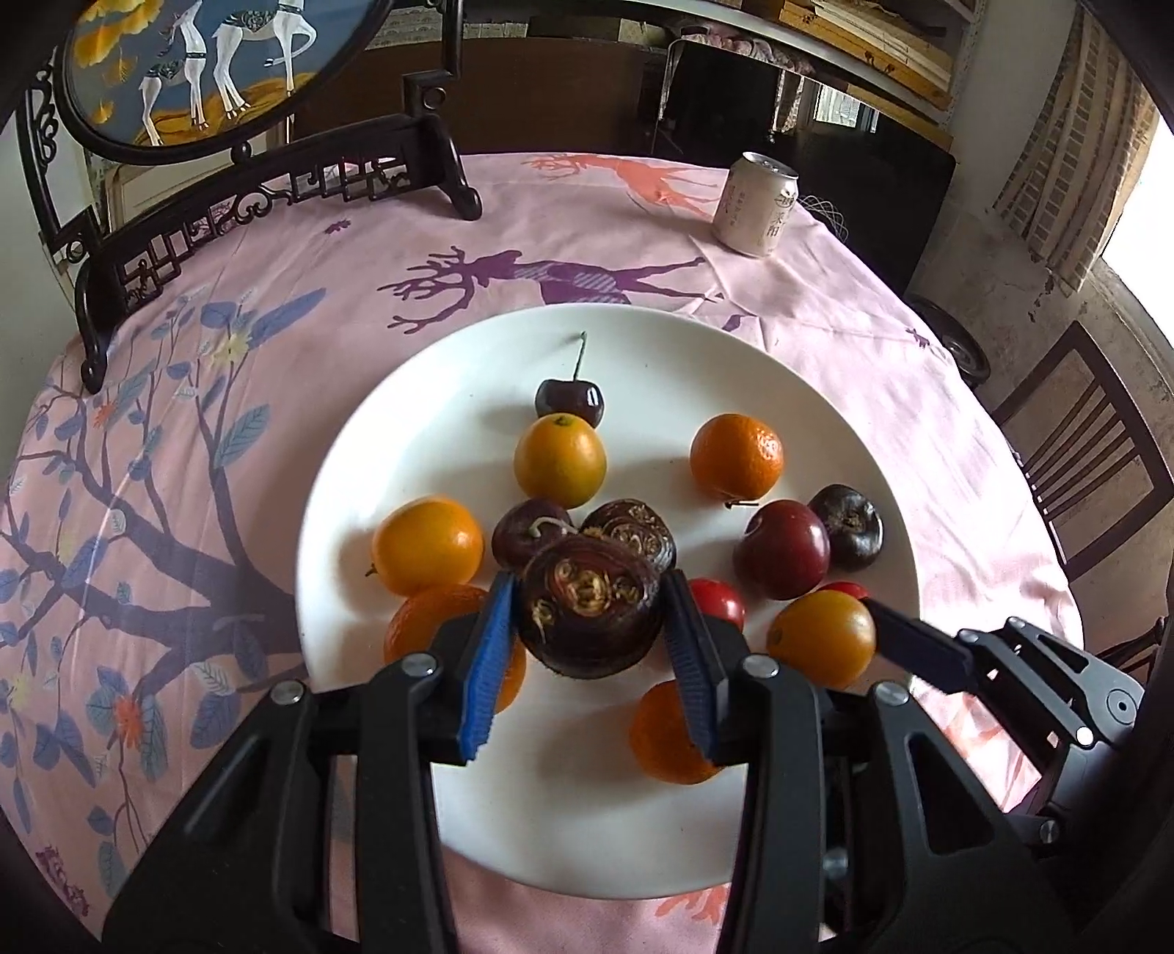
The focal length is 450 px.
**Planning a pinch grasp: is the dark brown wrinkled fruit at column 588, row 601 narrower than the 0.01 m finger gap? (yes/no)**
no

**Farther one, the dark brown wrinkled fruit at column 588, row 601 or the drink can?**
the drink can

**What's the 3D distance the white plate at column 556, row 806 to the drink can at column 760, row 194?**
0.42 m

